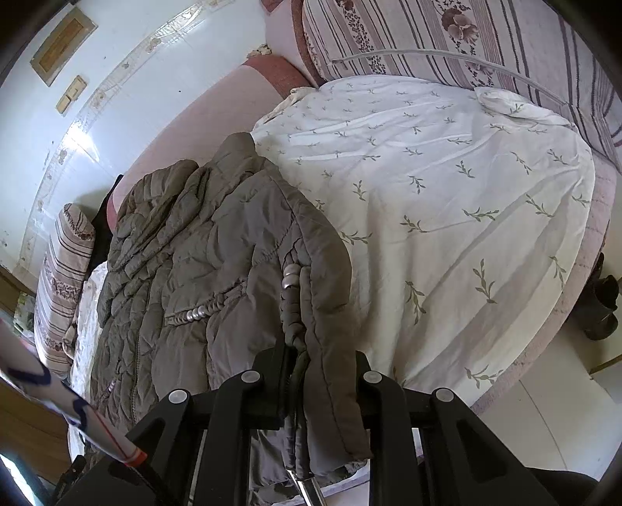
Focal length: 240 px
| the spot at (469, 324) z distance from camera | 10.8 cm |
| d(the spot at (268, 177), the spot at (428, 259)) | 20.1 cm |
| measured distance the spot at (106, 318) to the spot at (426, 142) | 63.4 cm |
| camera range to the spot at (428, 259) | 14.3 cm |
| Euclidean distance the spot at (331, 350) to the spot at (469, 324) | 8.4 cm |
| range to the spot at (426, 142) | 20.9 cm |
| lens-to-spot at (268, 177) distance | 26.3 cm |
